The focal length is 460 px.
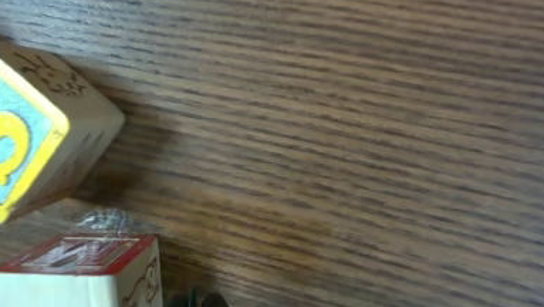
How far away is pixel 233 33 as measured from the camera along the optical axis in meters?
0.113

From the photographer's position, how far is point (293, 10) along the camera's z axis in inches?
4.41

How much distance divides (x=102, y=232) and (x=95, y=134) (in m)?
0.033

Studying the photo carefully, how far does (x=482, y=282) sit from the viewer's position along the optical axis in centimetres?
11.7

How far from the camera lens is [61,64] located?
112 mm

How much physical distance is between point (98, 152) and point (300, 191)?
2.06 inches

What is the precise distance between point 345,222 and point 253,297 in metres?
0.031

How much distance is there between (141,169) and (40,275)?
38 mm

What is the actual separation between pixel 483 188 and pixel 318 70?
0.152 ft

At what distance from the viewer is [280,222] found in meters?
0.118

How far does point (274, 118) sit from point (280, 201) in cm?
2.1

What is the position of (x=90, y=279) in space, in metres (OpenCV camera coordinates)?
(-0.037, 0.026, 0.090)

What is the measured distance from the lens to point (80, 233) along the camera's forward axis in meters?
0.122

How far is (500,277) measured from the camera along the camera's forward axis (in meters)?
0.117

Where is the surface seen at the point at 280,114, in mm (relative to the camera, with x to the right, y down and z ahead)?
(2, -10, 115)

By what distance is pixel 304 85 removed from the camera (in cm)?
11.4

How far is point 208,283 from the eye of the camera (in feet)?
0.399

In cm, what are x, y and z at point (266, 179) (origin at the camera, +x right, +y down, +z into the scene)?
(-0.2, 0.7, 11.7)
